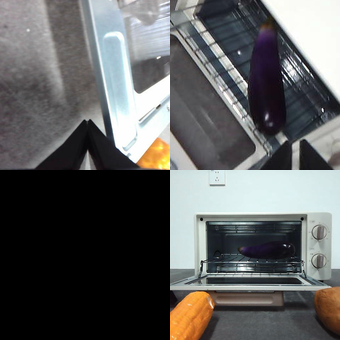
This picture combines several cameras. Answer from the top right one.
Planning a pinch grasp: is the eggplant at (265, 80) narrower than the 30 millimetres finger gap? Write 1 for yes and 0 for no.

0

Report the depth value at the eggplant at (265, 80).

It's roughly 15.8 inches from the lens.

